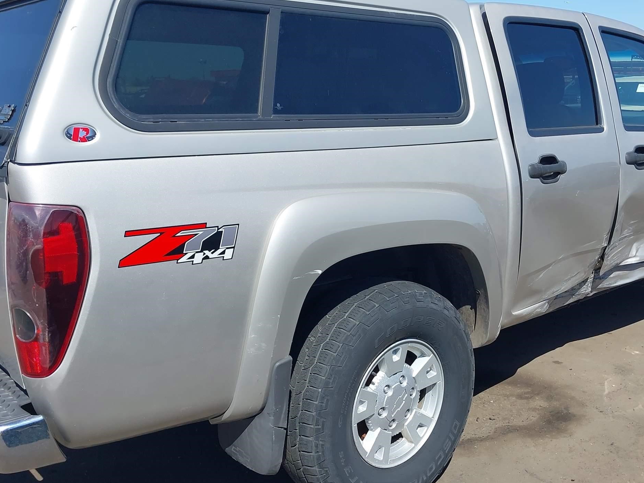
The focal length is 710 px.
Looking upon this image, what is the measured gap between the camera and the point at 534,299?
3546mm

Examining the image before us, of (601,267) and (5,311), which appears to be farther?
(601,267)

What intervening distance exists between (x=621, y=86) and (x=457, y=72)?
142cm

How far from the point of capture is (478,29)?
329 cm

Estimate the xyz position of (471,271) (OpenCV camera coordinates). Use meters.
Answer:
(0.67, 0.13, 3.16)

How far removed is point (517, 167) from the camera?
3228 mm

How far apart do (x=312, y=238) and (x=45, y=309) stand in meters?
0.86

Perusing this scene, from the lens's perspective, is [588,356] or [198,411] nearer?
[198,411]

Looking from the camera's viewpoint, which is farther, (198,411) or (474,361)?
(474,361)

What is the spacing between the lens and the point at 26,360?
2152 millimetres

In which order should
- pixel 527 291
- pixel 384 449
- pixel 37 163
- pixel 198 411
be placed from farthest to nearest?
pixel 527 291
pixel 384 449
pixel 198 411
pixel 37 163

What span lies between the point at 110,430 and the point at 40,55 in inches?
47.1

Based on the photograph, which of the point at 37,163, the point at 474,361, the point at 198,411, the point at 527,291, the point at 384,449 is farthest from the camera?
the point at 474,361

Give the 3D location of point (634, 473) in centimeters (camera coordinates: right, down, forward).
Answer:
(142, 105, 322)

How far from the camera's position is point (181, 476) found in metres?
3.34

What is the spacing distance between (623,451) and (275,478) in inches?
65.7

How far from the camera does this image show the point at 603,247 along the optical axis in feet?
12.6

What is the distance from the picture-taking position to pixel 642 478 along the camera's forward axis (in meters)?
3.18

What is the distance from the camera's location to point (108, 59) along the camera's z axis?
7.20ft

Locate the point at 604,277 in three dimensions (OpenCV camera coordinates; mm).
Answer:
(1605, 206, 3998)

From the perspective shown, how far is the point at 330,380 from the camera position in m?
2.56

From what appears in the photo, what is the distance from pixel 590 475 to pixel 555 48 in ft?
7.02

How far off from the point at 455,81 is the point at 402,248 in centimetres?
80
